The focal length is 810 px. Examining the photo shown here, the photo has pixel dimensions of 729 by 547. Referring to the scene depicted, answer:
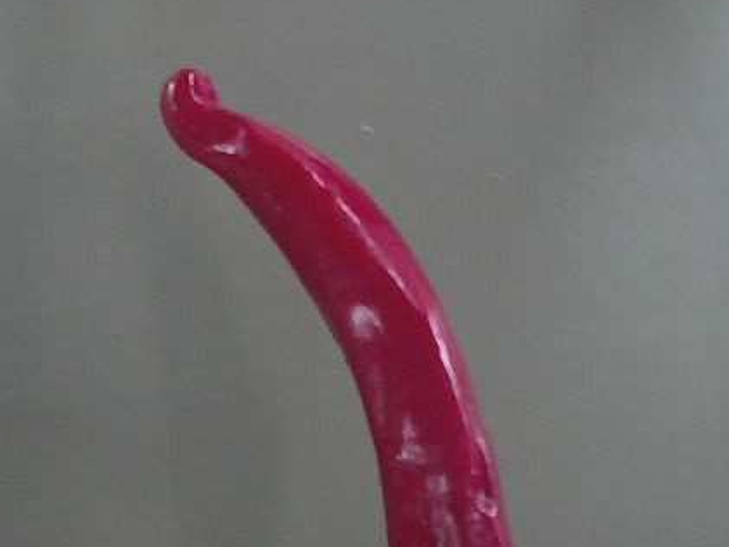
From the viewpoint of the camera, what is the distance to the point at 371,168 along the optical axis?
34.9cm

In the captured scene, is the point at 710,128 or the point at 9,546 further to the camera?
the point at 710,128

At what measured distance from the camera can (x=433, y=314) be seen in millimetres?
141

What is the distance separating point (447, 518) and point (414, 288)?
1.59 inches

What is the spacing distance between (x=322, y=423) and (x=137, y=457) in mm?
71

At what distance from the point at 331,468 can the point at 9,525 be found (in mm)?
120

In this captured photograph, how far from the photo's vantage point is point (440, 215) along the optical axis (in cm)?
33.8

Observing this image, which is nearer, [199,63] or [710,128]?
[710,128]

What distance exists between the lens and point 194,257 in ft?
1.11

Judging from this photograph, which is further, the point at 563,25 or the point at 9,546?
the point at 563,25

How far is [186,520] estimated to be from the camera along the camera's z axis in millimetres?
299

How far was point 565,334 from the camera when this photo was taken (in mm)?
314

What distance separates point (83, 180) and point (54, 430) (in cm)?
10.8

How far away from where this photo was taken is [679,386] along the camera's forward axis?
303 millimetres

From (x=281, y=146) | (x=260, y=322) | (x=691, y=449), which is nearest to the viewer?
(x=281, y=146)

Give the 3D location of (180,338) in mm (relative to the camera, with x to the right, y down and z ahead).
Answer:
(-73, 26, 325)

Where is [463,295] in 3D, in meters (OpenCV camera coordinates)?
(0.040, 0.009, 0.324)

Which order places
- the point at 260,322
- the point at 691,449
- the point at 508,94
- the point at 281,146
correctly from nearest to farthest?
the point at 281,146 → the point at 691,449 → the point at 260,322 → the point at 508,94

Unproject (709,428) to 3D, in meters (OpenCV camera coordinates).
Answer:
(0.131, 0.059, 0.296)

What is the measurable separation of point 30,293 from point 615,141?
0.25m

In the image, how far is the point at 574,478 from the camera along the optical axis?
29.3 centimetres

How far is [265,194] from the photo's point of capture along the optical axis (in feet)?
0.51

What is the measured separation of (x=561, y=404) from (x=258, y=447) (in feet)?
0.38
